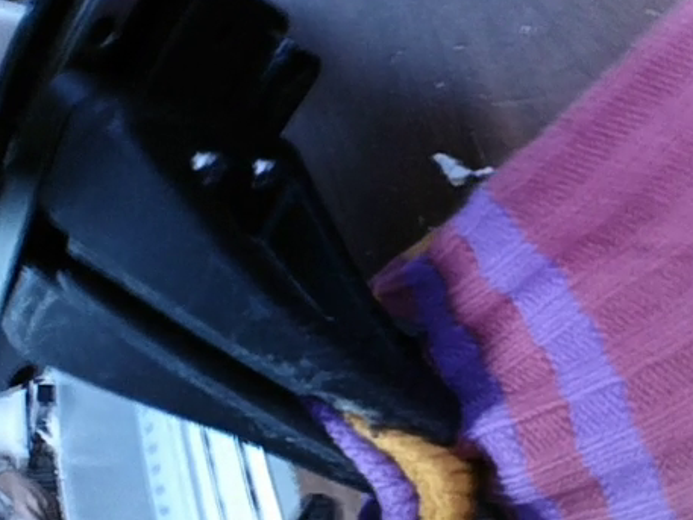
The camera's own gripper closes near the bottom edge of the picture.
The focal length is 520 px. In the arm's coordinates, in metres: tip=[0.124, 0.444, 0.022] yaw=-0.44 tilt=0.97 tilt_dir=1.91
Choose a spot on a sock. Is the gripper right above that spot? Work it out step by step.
Sock: pixel (689, 261)
Where the gripper would land: (400, 518)
Gap right in the picture ≈ 0.056 m
Gap up in the picture ≈ 0.044 m
Picture right, in the arm's axes = (cos(yaw), sin(yaw)) = (cos(-0.44), sin(-0.44)) = (0.905, -0.426)
Picture up, in the arm's axes = (-sin(yaw), cos(yaw)) = (0.426, 0.905)
Move = gap right · picture right + gap up · picture up = 0.056 · (0.905, -0.426) + 0.044 · (0.426, 0.905) = (0.069, 0.016) m
Goal = tip + move = (0.124, 0.444) + (0.069, 0.016) = (0.193, 0.460) m
Length of the move = √(0.069² + 0.016²) = 0.071 m
Lined up (within 0.02 m)? 0.071 ≥ 0.02, so no
